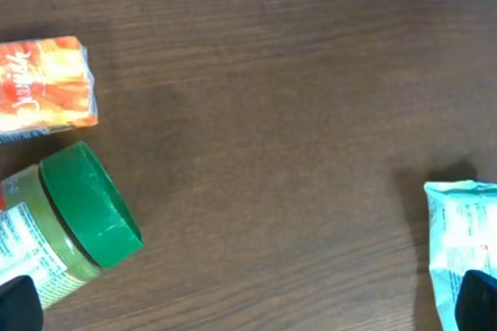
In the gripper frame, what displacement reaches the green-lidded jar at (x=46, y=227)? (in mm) It's 92 mm left, 44 mm down and 84 mm forward in the gripper's frame.
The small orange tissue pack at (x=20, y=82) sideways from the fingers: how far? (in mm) Around 131 mm left.
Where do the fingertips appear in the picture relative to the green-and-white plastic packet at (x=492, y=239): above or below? In the picture, the fingertips are below the green-and-white plastic packet at (x=492, y=239).
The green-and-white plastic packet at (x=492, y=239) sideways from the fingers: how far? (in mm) Around 151 mm right.
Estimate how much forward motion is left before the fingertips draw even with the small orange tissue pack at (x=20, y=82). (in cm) Around 16.0 cm forward.
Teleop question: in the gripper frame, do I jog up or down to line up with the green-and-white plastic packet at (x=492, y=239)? Move the gripper down.
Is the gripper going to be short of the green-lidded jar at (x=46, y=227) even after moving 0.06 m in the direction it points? yes
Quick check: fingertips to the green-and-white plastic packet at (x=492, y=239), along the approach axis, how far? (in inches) Estimated 5.5 in.
